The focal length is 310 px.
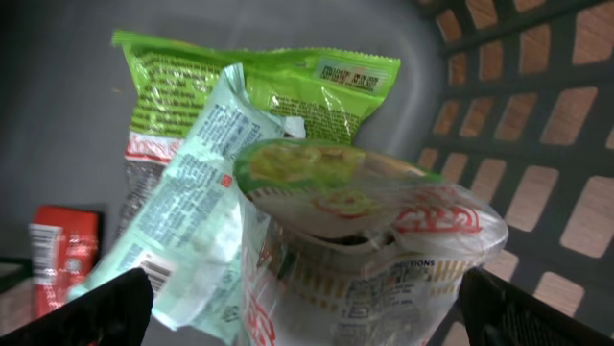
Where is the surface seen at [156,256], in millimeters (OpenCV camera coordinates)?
(-71, 39, 147)

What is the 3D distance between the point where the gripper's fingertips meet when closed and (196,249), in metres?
0.076

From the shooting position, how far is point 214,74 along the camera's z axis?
0.169m

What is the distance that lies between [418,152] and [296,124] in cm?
8.2

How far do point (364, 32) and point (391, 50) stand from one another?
0.068 ft

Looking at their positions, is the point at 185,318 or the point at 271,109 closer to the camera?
the point at 185,318

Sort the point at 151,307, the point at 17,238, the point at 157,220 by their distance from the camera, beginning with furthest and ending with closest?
the point at 17,238, the point at 157,220, the point at 151,307

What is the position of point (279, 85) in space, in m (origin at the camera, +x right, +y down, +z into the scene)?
(-0.016, -0.051, 0.178)

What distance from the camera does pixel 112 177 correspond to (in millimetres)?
176

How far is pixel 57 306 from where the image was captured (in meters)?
0.176

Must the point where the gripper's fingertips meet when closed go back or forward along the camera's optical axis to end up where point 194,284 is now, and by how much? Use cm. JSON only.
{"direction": "forward", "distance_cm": 5.4}

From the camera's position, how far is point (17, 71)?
6.05 inches

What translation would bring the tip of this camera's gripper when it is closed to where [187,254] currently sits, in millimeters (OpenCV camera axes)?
(-57, 5, 54)

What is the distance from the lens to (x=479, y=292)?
0.085 metres

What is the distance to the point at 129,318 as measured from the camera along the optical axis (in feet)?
0.274

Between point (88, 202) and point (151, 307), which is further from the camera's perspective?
point (88, 202)

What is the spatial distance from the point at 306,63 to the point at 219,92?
53 mm

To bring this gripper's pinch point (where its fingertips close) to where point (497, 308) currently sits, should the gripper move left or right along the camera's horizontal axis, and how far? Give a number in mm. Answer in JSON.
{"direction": "right", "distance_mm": 48}

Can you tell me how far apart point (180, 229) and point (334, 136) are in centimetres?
10.0

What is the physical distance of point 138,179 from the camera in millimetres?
178

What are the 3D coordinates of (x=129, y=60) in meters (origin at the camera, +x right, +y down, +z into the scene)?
(-0.096, -0.061, 0.165)

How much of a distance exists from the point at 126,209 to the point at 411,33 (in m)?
0.201

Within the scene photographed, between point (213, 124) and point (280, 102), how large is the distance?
0.043 meters

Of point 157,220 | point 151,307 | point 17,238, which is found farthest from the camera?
point 17,238

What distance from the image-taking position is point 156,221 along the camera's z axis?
0.487ft

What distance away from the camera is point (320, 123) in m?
0.187
